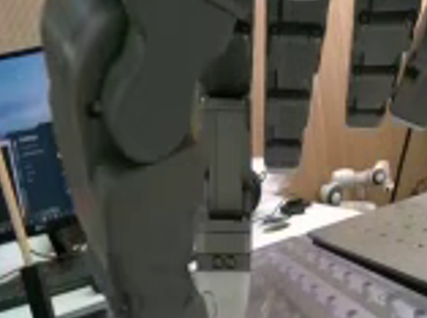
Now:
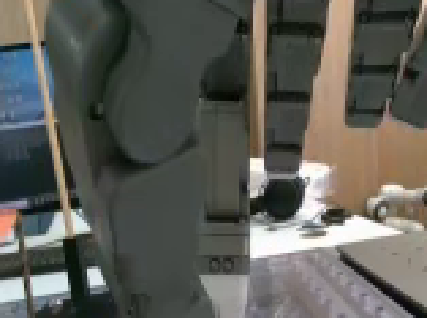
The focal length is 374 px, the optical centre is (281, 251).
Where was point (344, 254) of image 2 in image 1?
[316, 239]
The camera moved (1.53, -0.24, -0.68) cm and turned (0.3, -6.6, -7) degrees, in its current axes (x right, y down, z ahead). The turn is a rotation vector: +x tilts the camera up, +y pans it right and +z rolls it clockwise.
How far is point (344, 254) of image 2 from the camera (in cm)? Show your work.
Match in image 1: (316, 239)
Lens distortion: small
Corrected for the turn = (316, 239) rotated by (-0.3, 6.6, 7) degrees = (361, 248)
Disparity in x = 361 − 344 = 17 px
Pixels from centre = 361 − 281 = 80 px
Depth = (focal length × move right − pixels from centre × move ahead) ÷ disparity = (374 × 1.53 − 80 × (-0.68)) ÷ 17 = (572.22 − (-54.4)) ÷ 17 = 626.62 ÷ 17 = 36.9 cm
